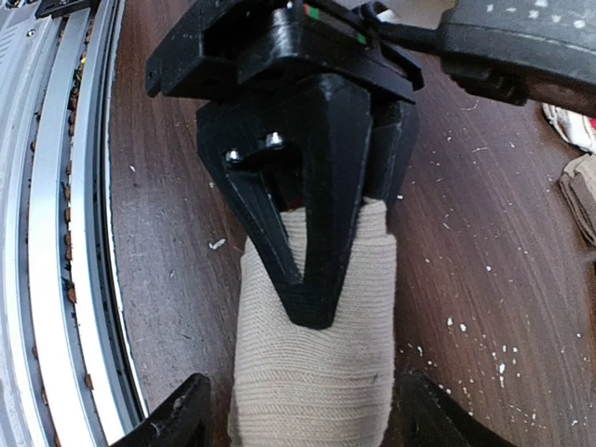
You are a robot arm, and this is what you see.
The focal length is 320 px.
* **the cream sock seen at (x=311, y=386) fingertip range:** 3 millimeters
